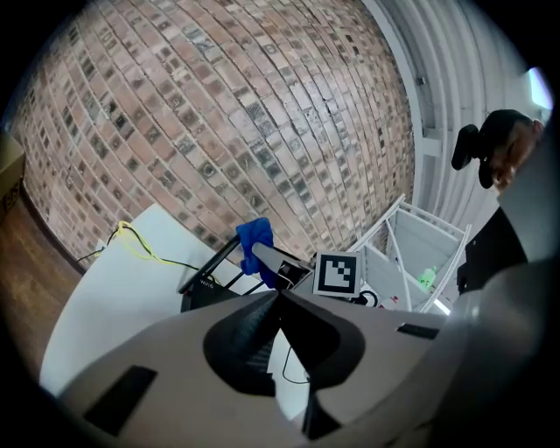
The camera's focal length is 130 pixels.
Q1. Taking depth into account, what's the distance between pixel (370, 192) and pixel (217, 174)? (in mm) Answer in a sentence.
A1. distance from pixel (370, 192) to pixel (217, 174) is roughly 897 mm

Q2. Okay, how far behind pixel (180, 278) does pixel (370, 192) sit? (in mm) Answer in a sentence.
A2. The front-to-back separation from pixel (180, 278) back to pixel (370, 192) is 480 mm.

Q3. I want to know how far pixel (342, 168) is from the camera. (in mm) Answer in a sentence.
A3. Along the camera's viewing axis, pixel (342, 168) is 605 mm out.

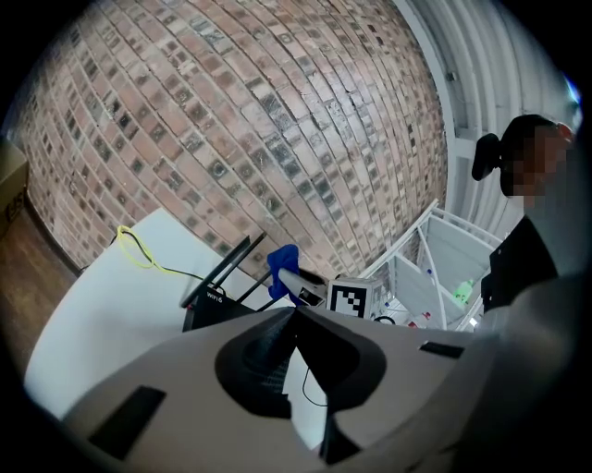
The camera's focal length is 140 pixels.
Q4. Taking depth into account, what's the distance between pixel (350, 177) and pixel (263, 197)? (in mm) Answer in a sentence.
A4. distance from pixel (350, 177) to pixel (263, 197) is roughly 365 mm

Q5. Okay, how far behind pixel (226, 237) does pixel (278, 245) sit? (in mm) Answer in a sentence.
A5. The front-to-back separation from pixel (226, 237) back to pixel (278, 245) is 92 mm.

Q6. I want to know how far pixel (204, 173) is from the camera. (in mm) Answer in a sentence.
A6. Along the camera's viewing axis, pixel (204, 173) is 364 mm out.

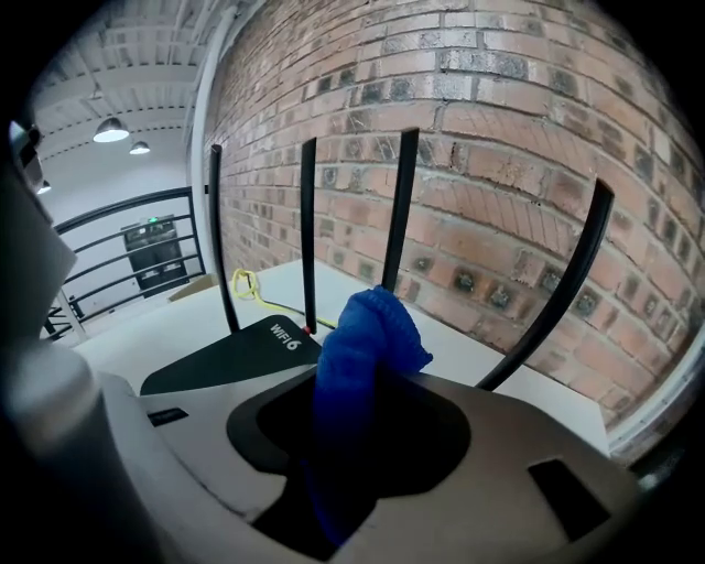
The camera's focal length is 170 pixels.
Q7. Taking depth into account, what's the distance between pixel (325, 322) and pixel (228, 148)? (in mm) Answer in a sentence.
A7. distance from pixel (325, 322) to pixel (228, 148) is roughly 1205 mm

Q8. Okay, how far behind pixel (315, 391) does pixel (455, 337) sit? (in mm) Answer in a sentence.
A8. The front-to-back separation from pixel (315, 391) back to pixel (455, 337) is 190 mm.

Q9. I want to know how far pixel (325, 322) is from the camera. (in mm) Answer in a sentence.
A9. Along the camera's viewing axis, pixel (325, 322) is 258 mm out.

